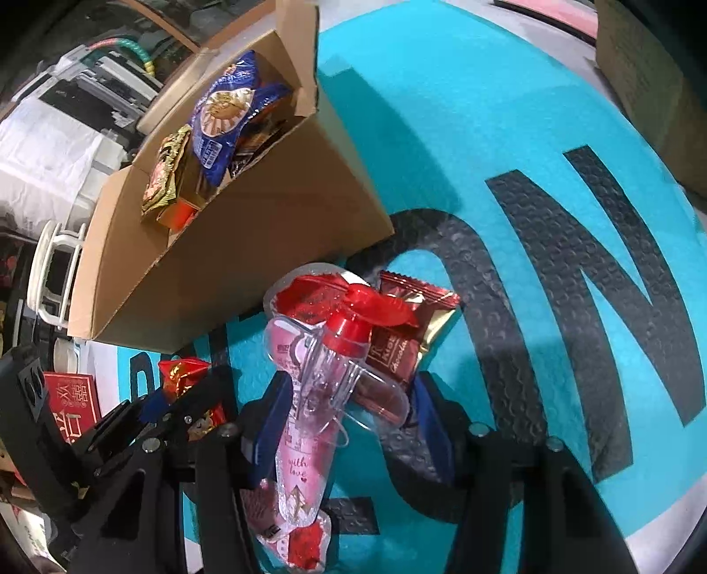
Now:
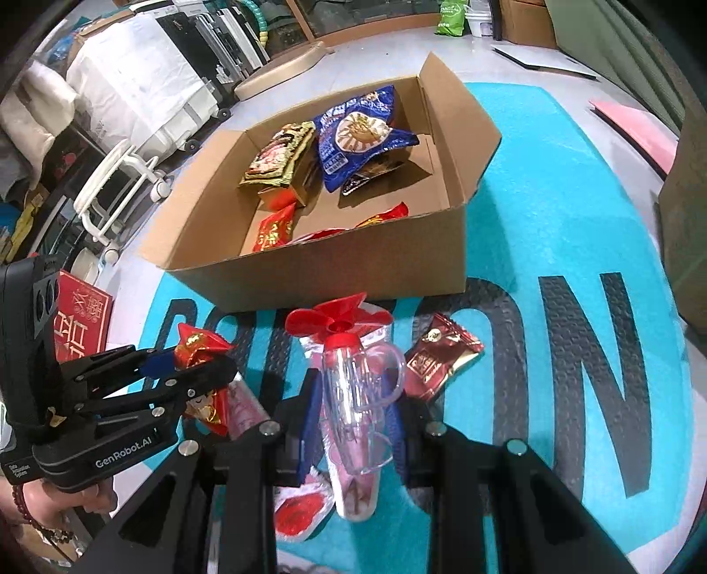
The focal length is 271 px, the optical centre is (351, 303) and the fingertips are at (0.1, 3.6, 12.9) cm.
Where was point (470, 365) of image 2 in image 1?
[448, 329]
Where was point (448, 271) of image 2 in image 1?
[357, 214]
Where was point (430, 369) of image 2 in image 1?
[395, 353]
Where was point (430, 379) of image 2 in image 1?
[399, 366]
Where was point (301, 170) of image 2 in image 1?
[189, 177]
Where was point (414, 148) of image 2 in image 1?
[296, 101]
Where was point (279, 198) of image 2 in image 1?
[178, 215]
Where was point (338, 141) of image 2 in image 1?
[204, 130]
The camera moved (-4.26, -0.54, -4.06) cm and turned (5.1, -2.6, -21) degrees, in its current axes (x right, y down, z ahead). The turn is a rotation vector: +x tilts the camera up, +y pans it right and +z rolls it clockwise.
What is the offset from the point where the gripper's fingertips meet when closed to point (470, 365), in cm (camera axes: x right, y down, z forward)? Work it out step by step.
In image 1: (448, 329)
Lens distortion: too large to triangulate
Depth by eye ≈ 16.4 cm
Right of the camera ≈ 7.9 cm
Down from the camera ≈ 4.1 cm
From the fingertips = (right, down, depth) - fingertips = (7.9, 4.1, 16.4) - (0.1, 3.6, 12.9) = (7.8, 0.5, 3.5) cm
Would closing now pinch that exact spot? no
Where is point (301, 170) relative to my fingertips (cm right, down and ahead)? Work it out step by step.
In image 1: (189, 177)
Lens distortion: too large to triangulate
Depth by eye ≈ 26.0 cm
Right of the camera ≈ -5.3 cm
Down from the camera ≈ -14.2 cm
From the fingertips = (right, down, depth) - fingertips = (-5.3, -14.2, 26.0) - (0.1, 3.6, 12.9) = (-5.4, -17.8, 13.1) cm
Would closing now pinch that exact spot? no
